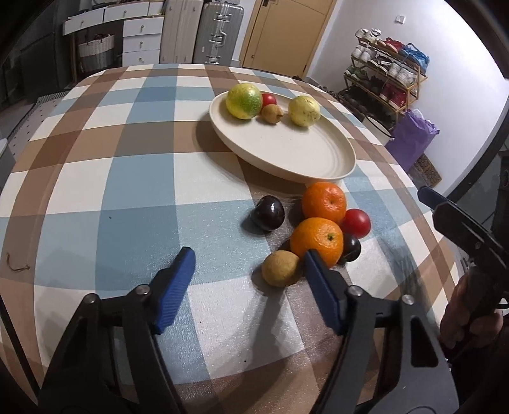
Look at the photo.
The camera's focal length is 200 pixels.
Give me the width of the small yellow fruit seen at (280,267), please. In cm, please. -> 2.6 centimetres
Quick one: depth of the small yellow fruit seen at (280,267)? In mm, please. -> 114 millimetres
